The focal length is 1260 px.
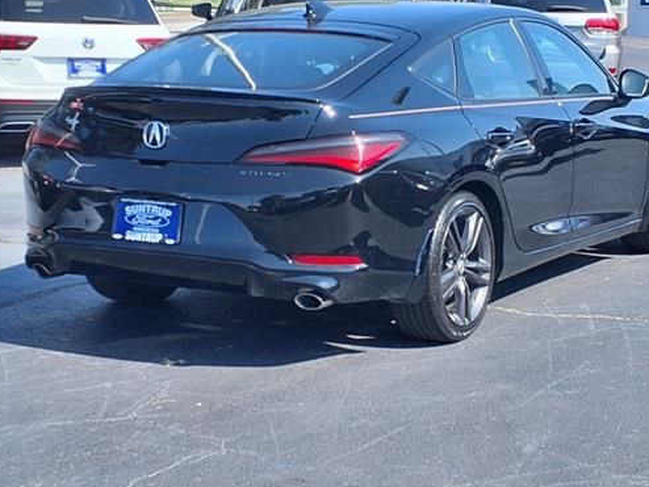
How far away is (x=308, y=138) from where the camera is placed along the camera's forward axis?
17.0 ft

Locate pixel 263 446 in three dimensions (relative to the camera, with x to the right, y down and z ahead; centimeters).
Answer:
(-22, 75, 465)

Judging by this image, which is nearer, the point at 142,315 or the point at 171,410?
the point at 171,410

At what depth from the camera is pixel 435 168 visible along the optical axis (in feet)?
18.1

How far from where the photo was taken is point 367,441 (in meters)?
4.67

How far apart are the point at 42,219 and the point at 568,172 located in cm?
271

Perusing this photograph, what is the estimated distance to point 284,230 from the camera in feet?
17.1

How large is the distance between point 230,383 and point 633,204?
10.2 ft

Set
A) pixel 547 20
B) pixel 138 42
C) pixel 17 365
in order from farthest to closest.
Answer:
1. pixel 138 42
2. pixel 547 20
3. pixel 17 365

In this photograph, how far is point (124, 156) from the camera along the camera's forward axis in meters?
5.50

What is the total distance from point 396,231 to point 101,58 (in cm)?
669

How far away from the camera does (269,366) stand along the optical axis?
5.55 m

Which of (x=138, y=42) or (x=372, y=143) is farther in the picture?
(x=138, y=42)

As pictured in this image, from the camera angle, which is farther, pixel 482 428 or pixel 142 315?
pixel 142 315

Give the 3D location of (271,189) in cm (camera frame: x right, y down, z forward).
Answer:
(-22, -22, 518)

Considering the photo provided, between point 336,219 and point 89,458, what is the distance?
1397 millimetres

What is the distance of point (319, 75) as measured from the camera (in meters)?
5.58

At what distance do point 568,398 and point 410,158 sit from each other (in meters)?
1.21

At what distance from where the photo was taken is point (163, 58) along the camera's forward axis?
6225 millimetres

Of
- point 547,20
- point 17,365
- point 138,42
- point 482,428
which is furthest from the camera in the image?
point 138,42

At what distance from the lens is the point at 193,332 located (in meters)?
6.12

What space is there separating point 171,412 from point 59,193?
49.2 inches

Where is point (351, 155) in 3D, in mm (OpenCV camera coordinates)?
(111, -363, 5197)
